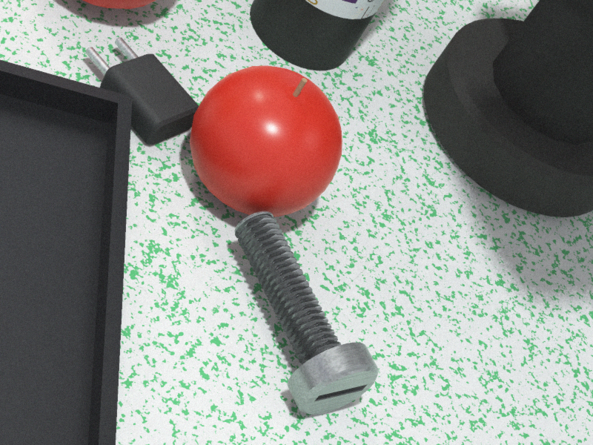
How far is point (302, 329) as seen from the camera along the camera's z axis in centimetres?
59.3

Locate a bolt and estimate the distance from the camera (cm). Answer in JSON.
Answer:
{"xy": [305, 322], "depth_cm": 59.3}

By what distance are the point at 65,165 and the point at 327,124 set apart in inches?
4.69

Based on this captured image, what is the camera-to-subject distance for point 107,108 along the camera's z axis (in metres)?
0.64

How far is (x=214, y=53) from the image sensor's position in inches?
28.19

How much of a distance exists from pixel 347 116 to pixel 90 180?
0.545 ft

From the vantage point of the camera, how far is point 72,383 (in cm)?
55.2

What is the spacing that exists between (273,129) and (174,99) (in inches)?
2.75

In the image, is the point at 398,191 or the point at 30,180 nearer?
the point at 30,180

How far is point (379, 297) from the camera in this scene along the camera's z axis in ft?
2.16

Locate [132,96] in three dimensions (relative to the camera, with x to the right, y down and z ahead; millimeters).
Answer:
(-77, -59, 648)

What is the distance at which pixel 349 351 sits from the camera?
57.7 centimetres

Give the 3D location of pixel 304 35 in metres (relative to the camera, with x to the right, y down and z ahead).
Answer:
(0.004, -0.098, 0.723)

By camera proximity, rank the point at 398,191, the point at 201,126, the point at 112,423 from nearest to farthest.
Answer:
1. the point at 112,423
2. the point at 201,126
3. the point at 398,191

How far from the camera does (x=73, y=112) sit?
2.107ft

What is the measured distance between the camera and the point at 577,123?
727 millimetres

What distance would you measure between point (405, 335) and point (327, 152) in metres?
0.10

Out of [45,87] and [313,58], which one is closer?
[45,87]
